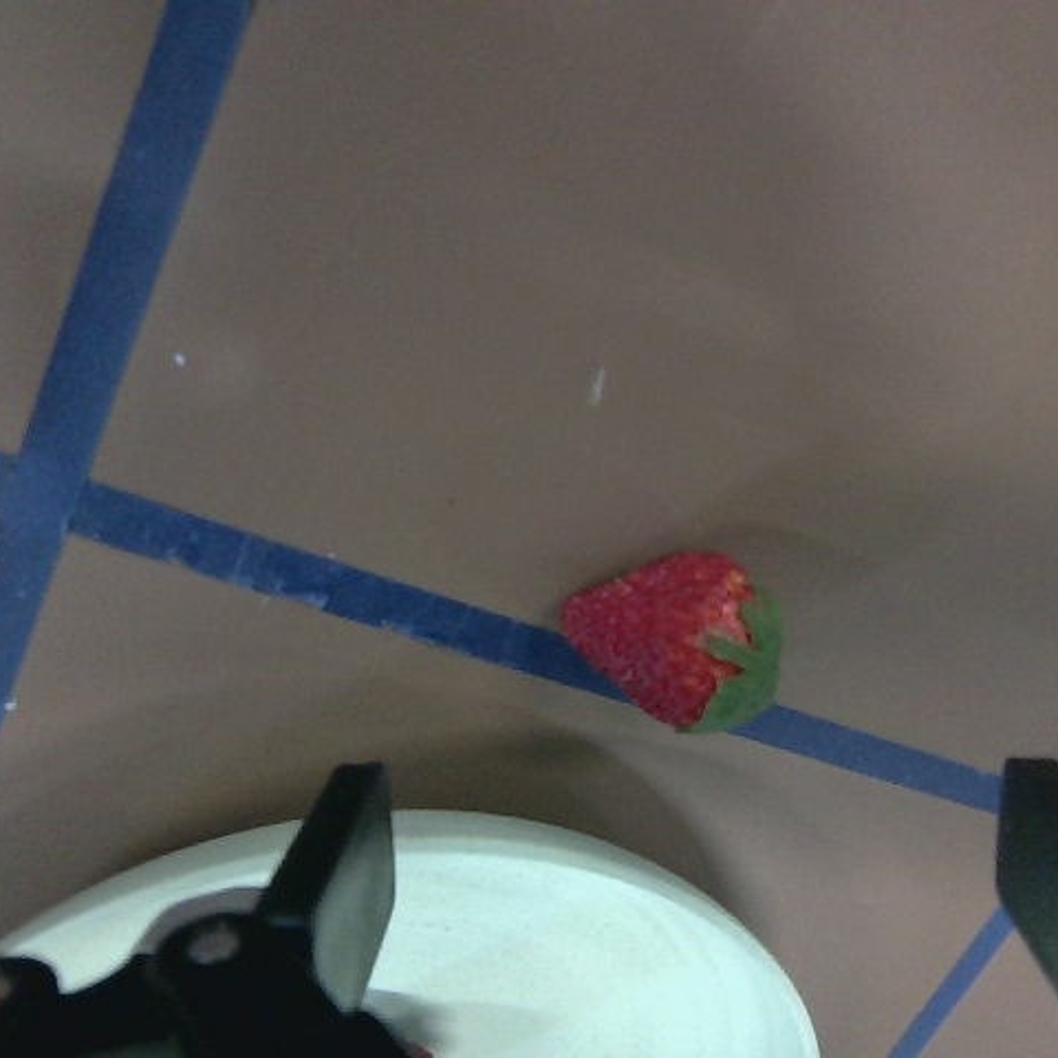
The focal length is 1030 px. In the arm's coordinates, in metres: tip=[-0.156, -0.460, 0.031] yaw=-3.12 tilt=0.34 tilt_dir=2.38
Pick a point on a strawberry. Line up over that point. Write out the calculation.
Strawberry: at (675, 640)
Going straight down, the gripper lands at: (672, 724)
Error right in the picture ≈ 0.000 m
Error up in the picture ≈ 0.014 m
Picture right, in the arm's axes = (cos(yaw), sin(yaw)) = (cos(-3.12), sin(-3.12)) = (-1.000, -0.022)
Picture up, in the arm's axes = (-sin(yaw), cos(yaw)) = (0.022, -1.000)
Move = error right · picture right + error up · picture up = 0.000 · (-1.000, -0.022) + 0.014 · (0.022, -1.000) = (0.000, -0.014) m
Goal = tip + move = (-0.156, -0.460) + (0.000, -0.014) = (-0.156, -0.474) m
Distance to move = √(0.000² + (-0.014)²) = 0.014 m
Lined up already (within 0.02 m)? 0.014 < 0.02, so yes
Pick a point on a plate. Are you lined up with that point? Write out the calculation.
Plate: at (538, 937)
Going straight down, the gripper lands at: (672, 724)
Error right in the picture ≈ -0.023 m
Error up in the picture ≈ -0.063 m
Picture right, in the arm's axes = (cos(yaw), sin(yaw)) = (cos(-3.12), sin(-3.12)) = (-1.000, -0.022)
Picture up, in the arm's axes = (-sin(yaw), cos(yaw)) = (0.022, -1.000)
Move = error right · picture right + error up · picture up = -0.023 · (-1.000, -0.022) + (-0.063) · (0.022, -1.000) = (0.022, 0.064) m
Goal = tip + move = (-0.156, -0.460) + (0.022, 0.064) = (-0.134, -0.396) m
Distance to move = √(0.022² + 0.064²) = 0.068 m
Lined up (within 0.02 m)? 0.068 ≥ 0.02, so no
